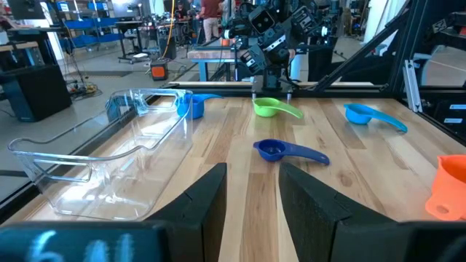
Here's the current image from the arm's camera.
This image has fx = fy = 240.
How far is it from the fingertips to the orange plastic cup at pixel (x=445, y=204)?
about 27.6 cm
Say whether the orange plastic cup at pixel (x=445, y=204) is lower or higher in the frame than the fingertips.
lower
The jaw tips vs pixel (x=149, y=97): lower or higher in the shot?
lower
